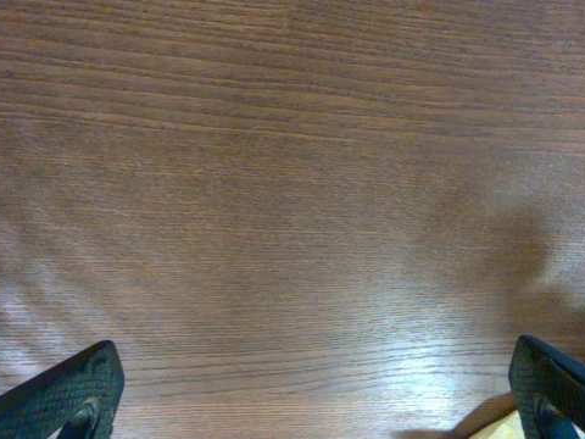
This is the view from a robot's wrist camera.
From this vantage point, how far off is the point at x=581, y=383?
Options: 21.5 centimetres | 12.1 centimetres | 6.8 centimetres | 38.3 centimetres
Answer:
6.8 centimetres
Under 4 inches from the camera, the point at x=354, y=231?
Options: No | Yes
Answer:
No
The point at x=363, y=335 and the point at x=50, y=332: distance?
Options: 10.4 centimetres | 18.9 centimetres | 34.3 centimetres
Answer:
18.9 centimetres
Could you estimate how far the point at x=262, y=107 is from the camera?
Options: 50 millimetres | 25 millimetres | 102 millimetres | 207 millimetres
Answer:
207 millimetres
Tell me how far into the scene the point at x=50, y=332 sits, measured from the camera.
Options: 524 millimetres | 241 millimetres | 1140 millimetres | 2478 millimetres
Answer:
241 millimetres
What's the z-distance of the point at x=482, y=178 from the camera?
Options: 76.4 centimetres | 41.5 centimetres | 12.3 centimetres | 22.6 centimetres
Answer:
22.6 centimetres
